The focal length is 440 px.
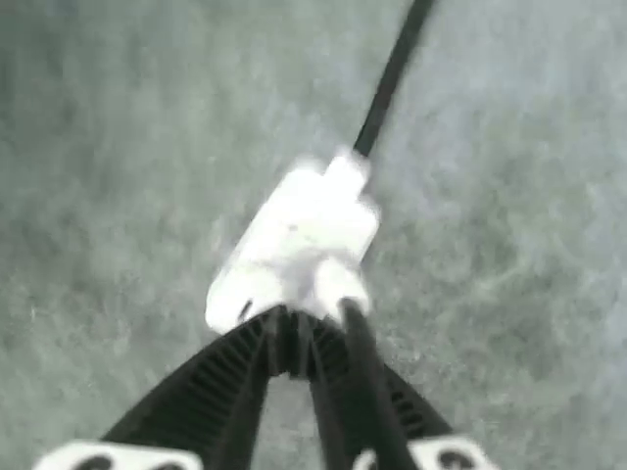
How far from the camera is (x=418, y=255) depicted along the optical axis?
140 mm

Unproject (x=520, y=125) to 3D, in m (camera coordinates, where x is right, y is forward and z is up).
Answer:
(0.060, 0.134, 0.033)

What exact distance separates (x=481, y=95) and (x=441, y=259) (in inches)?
2.01

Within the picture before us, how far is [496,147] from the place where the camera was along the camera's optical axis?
0.442ft

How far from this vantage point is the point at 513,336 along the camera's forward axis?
151mm

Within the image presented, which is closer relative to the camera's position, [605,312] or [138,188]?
[138,188]

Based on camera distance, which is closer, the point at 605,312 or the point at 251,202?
the point at 251,202

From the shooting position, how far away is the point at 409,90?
12.8 centimetres

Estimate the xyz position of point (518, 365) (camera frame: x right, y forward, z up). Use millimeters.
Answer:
(68, 154, -45)

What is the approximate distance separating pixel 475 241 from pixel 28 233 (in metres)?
0.133

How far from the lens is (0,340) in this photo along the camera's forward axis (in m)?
0.131

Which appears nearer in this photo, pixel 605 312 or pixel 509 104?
pixel 509 104

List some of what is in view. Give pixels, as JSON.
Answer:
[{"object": "white plug", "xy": [295, 240]}]

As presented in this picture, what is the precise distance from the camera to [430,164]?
0.134 meters

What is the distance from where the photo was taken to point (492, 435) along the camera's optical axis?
0.525 feet

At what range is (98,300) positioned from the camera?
0.131 meters

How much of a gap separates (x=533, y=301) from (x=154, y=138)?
0.130m

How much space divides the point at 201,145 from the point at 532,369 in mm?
133
